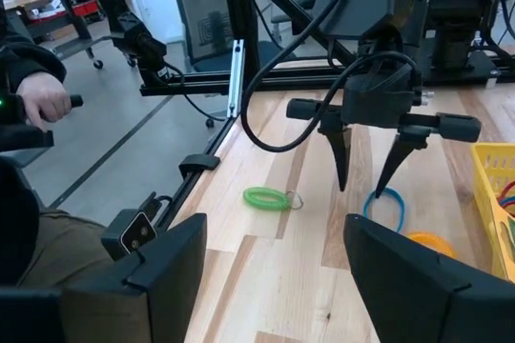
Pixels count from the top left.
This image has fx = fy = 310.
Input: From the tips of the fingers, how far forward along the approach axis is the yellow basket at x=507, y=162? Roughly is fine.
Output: roughly 0.20 m
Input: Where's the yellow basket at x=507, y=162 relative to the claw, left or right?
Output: right
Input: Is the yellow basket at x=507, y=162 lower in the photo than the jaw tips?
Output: no
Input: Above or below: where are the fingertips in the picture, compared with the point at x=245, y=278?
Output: above
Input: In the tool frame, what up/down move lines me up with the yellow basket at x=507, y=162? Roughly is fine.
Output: down: 0.04 m
